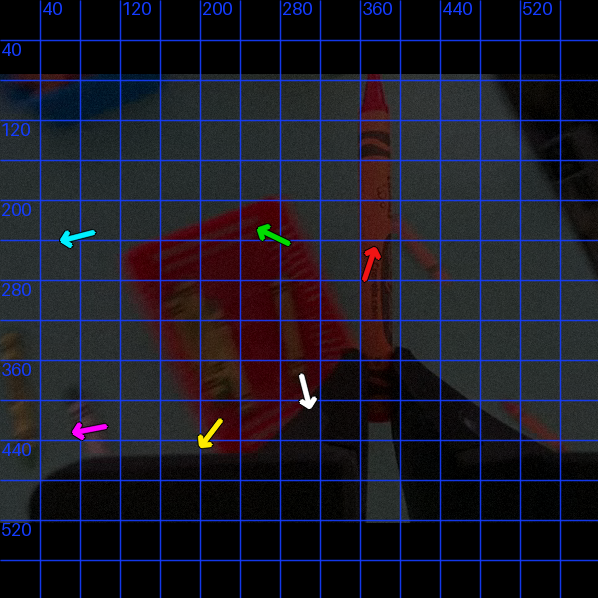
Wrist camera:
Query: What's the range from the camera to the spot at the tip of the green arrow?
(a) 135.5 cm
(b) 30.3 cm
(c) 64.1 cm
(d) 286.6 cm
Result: b
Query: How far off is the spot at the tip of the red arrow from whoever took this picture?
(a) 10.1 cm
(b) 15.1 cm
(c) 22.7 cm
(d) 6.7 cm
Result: a
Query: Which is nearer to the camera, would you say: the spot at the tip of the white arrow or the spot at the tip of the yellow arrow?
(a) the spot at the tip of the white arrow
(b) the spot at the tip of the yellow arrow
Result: a
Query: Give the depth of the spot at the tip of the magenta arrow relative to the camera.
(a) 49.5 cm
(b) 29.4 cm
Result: b
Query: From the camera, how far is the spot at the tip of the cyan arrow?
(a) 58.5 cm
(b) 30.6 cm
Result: b
